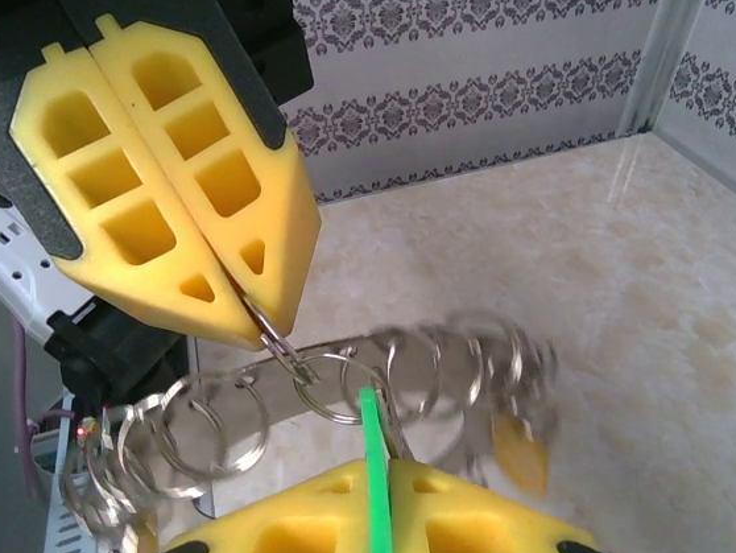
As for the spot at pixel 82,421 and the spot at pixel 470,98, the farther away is the spot at pixel 470,98.
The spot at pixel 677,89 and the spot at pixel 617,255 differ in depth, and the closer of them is the spot at pixel 617,255.
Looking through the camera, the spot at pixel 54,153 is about 9.8 centimetres away.
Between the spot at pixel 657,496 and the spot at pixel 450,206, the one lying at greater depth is the spot at pixel 450,206.
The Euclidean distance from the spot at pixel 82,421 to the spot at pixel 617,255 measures 59.2 centimetres.
